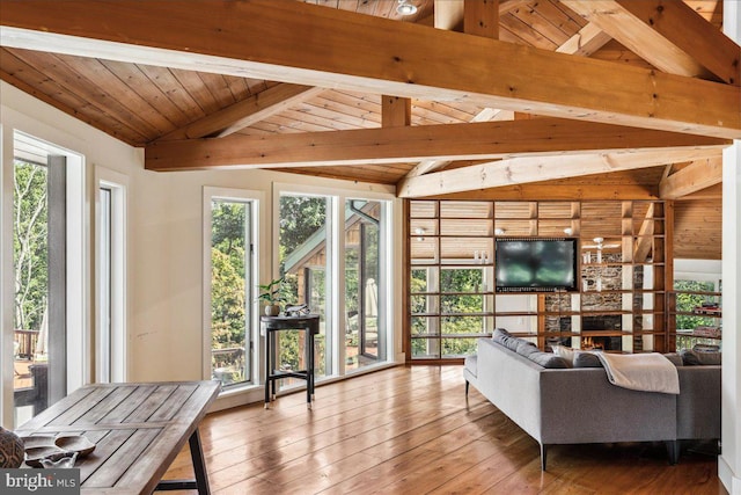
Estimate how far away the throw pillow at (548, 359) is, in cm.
400.0
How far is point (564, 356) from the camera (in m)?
4.21
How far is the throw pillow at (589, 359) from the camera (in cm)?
397.3
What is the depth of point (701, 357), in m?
4.11
